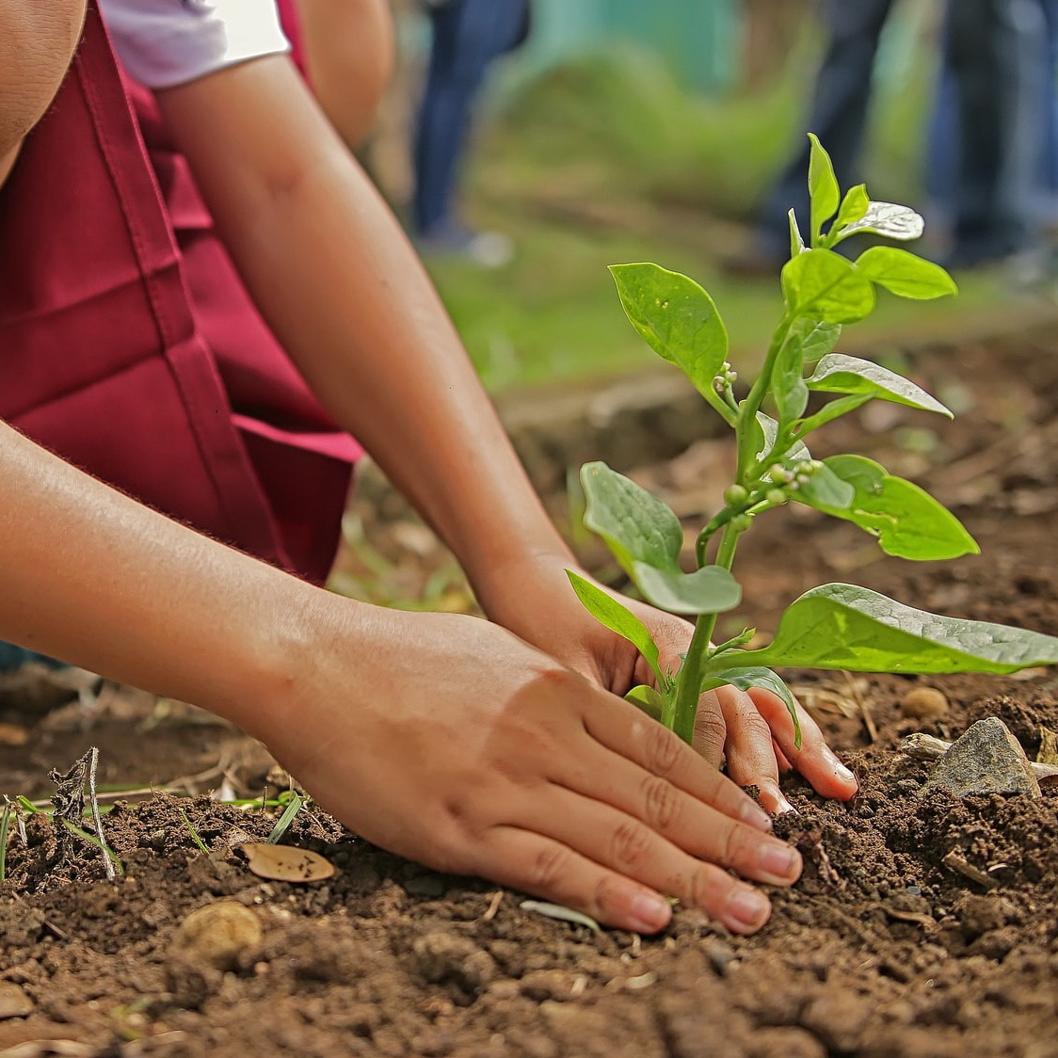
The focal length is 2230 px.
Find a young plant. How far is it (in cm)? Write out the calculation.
Position in the image: (795, 478)
Endpoints: (795, 741), (813, 139)
Size in pixels = √((813 − 795)² + (741 − 139)²) = 602 px
Actual size ≈ 17.2 cm
Depth = focal length × actual size ÷ size in pixels = 2230 × 17.2 ÷ 602 = 63.7 cm
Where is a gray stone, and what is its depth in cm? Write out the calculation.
Position in the image: (985, 763)
Endpoints: (936, 764), (1033, 769)
Size in pixels = √((1033 − 936)² + (769 − 764)²) = 97 px
Actual size ≈ 3.1 cm
Depth = focal length × actual size ÷ size in pixels = 2230 × 3.1 ÷ 97 = 71.3 cm
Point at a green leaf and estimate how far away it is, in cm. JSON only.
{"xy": [894, 638], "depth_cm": 62.0}
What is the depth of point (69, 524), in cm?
64.3
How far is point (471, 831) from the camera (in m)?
0.645
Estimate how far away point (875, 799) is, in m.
0.703
